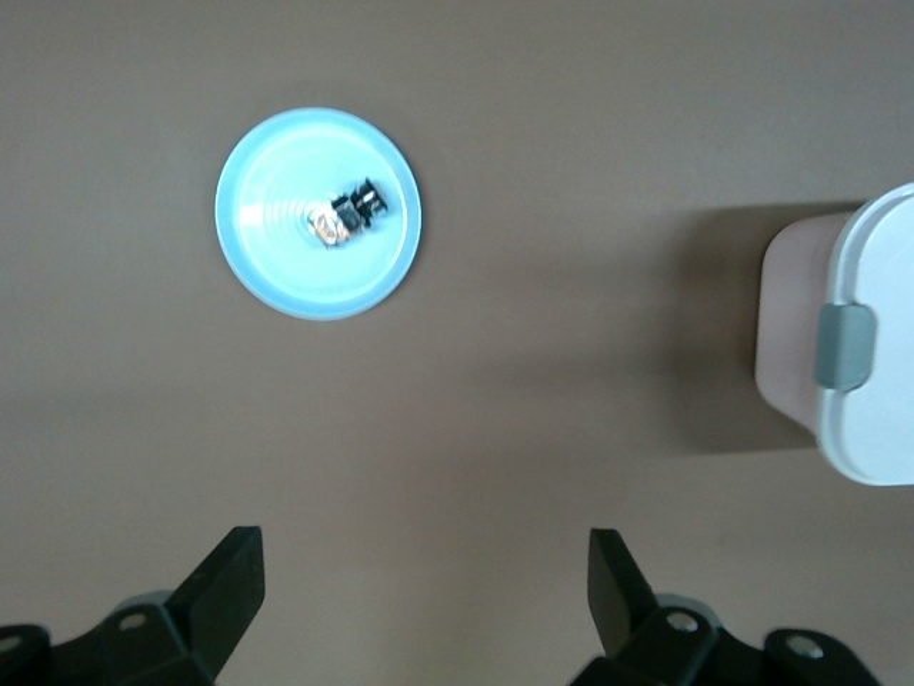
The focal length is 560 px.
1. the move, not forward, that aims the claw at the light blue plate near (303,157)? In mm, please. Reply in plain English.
Jog 133 mm left and 205 mm up.
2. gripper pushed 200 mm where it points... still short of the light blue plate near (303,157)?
Yes.
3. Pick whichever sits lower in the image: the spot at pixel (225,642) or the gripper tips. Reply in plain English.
The spot at pixel (225,642) is lower in the image.
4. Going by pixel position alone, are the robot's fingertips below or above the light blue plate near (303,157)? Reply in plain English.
The robot's fingertips appear below the light blue plate near (303,157) in the photo.
